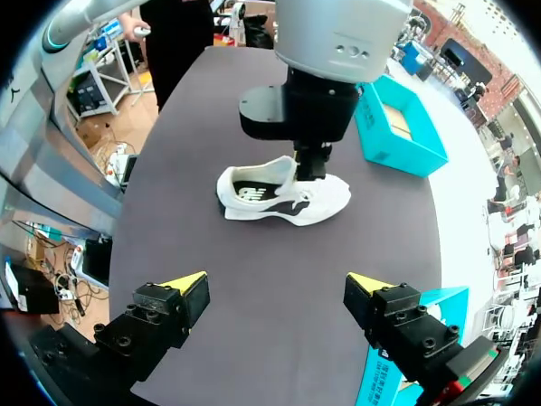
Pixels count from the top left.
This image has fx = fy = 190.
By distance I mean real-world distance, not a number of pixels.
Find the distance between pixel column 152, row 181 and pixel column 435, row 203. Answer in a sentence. Between pixel column 152, row 181 and pixel column 435, row 203, the distance is 91.6 cm.
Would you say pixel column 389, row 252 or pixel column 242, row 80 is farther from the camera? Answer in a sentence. Measured from the camera, the farther of pixel column 389, row 252 and pixel column 242, row 80 is pixel column 242, row 80.
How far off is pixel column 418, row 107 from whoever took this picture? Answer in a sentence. Pixel column 418, row 107 sits 53.9 cm from the camera.
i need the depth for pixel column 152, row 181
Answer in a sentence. In this image, the depth of pixel column 152, row 181 is roughly 40.4 cm.
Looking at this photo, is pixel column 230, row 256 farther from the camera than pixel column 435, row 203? no
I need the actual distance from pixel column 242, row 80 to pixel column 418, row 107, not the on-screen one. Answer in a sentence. Pixel column 242, row 80 and pixel column 418, row 107 sit about 71.7 cm from each other.
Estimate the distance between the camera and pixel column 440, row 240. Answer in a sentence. Along the camera's viewing axis, pixel column 440, row 240 is 46.4 cm out.
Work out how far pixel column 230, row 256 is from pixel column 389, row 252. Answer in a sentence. The segment joining pixel column 230, row 256 and pixel column 389, row 252 has a length of 40.2 cm.
